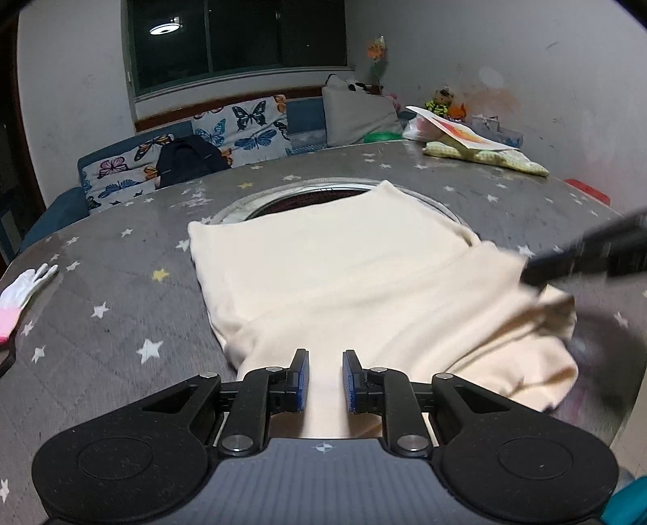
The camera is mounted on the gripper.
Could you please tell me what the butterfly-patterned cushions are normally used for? Resting or leaning on comfortably
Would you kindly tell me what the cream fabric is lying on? The cream fabric is lying on the grey star-patterned table.
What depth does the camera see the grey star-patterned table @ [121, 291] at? I'd estimate 10.1 inches.
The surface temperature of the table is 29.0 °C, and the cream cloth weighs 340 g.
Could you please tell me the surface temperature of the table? The surface temperature of the table is 29.0 °C.
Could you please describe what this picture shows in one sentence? A black robotic gripper is in front of a cream cloth on a grey table with a star pattern, with a blue sofa and butterfly-patterned cushions behind it.
